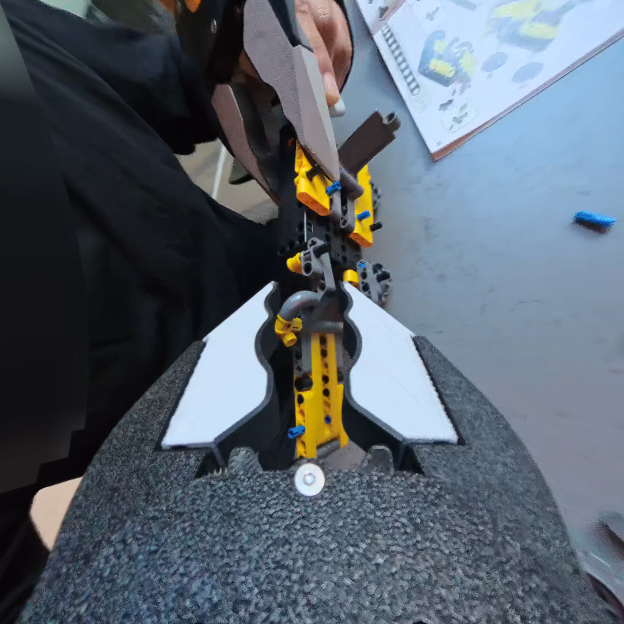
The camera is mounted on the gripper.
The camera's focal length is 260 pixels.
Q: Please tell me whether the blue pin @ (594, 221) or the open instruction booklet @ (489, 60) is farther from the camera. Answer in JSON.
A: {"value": "open instruction booklet"}
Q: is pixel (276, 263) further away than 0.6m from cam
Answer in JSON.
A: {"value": false}
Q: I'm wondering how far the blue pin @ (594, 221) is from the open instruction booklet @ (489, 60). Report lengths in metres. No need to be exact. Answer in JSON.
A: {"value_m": 0.15}
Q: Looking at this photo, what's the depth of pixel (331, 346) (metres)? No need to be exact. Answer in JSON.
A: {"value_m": 0.16}
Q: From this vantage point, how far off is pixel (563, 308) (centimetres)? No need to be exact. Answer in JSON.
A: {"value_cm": 14}
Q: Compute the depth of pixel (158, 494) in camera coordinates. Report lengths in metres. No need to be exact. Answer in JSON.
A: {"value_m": 0.05}
